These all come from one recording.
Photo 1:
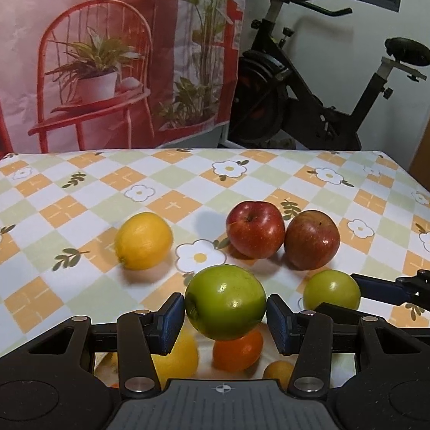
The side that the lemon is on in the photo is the left.
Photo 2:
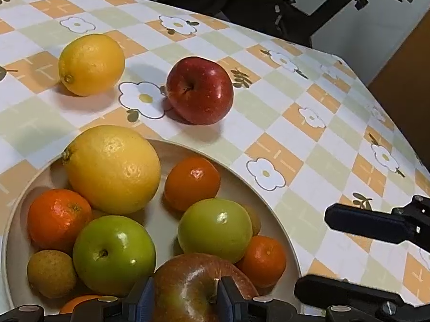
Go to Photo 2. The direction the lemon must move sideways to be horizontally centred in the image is right.
